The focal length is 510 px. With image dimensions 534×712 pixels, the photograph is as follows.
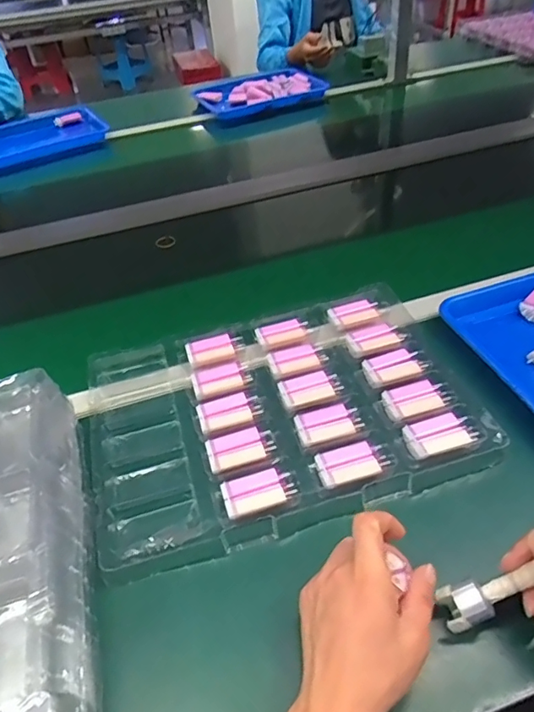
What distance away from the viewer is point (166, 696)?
1.617 ft

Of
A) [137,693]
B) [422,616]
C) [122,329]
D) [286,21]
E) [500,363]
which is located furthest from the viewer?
[286,21]

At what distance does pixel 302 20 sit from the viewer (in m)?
1.798

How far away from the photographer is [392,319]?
2.185 ft

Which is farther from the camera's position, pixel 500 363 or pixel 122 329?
pixel 122 329

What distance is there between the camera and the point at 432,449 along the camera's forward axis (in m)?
0.509

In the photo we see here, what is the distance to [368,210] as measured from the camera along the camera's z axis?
189.8 cm

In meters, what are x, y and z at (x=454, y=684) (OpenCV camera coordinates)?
(0.141, 0.248, 0.381)

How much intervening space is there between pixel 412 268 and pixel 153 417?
41.36 inches

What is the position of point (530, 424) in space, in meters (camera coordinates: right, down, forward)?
(0.267, 0.070, 0.513)

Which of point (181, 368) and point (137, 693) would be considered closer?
point (137, 693)

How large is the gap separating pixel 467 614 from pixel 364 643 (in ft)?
0.336

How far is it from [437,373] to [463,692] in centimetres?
31.0

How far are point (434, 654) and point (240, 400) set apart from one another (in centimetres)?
30.3

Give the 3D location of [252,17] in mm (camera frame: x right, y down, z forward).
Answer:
(-66, -1510, 2254)

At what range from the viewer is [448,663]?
0.393 meters

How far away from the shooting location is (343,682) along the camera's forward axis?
0.327 meters

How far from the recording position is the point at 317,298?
50.25 inches

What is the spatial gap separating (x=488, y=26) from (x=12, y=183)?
5.235 feet

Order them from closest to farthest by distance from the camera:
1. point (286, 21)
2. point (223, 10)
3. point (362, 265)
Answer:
point (362, 265)
point (286, 21)
point (223, 10)

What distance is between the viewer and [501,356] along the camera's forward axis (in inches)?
22.74

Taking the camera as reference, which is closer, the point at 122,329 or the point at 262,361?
the point at 262,361

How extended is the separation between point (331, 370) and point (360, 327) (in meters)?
0.091
